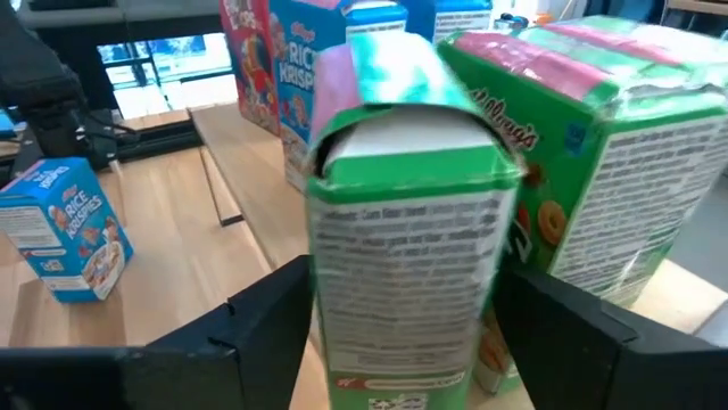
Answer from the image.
Left or right of the claw is the blue cereal box at (59, 222)?
left
Left or right of the claw is the green cereal box at (605, 107)?
right
In the wrist image, what vertical offset does the green cereal box at (605, 107) have from the end effector's pointing axis? Write numbers in words.
up by five centimetres
fingertips to the blue cereal box at (59, 222), forward component along the gripper's pointing direction only? Write numbers in words.
nineteen centimetres
Estimate the distance from the camera to the green cereal box at (605, 107). Write numbers in words.
eight centimetres
